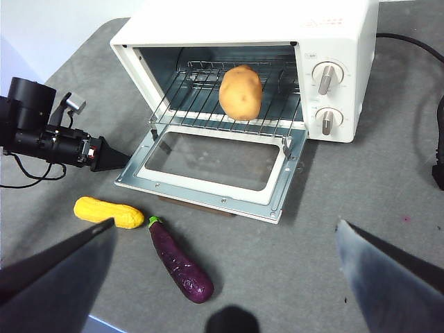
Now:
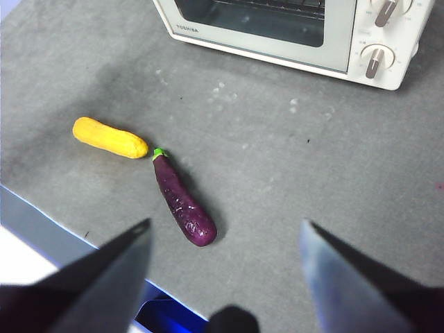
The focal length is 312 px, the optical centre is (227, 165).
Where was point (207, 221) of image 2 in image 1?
[203, 277]
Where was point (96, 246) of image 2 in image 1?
[99, 318]
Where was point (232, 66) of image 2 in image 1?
[213, 138]
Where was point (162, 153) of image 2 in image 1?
[157, 220]
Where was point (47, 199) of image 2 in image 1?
hidden
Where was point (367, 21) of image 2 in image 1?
[314, 91]
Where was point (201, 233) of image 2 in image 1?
[199, 289]
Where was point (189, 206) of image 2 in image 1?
[185, 264]
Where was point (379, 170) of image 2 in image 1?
[351, 211]
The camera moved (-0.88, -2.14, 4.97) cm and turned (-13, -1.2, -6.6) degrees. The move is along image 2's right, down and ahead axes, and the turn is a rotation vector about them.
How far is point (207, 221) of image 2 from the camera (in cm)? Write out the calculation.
Same point in image 1: (203, 277)
Lens distortion: small
Corrected for the turn = (203, 277) rotated by (13, 1.2, 6.6) degrees = (203, 199)
Disparity in y = 199 − 221 = -22 px
Pixels from centre = 199 − 165 = 34 px
Depth = (focal length × move down − pixels from centre × move ahead) / disparity = (312 × (-2.14) − 34 × 4.97) / (-22) = (-667.68 − 168.98) / (-22) = -836.66 / (-22) = 38.0 cm
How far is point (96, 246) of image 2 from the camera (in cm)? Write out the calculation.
Same point in image 1: (99, 318)
Lens distortion: small
Corrected for the turn = (99, 318) rotated by (13, 1.2, 6.6) degrees = (104, 223)
Disparity in y = 223 − 246 = -23 px
Pixels from centre = 223 − 165 = 58 px
Depth = (focal length × move down − pixels from centre × move ahead) / disparity = (312 × (-2.14) − 58 × 4.97) / (-23) = (-667.68 − 288.26) / (-23) = -955.94 / (-23) = 41.6 cm
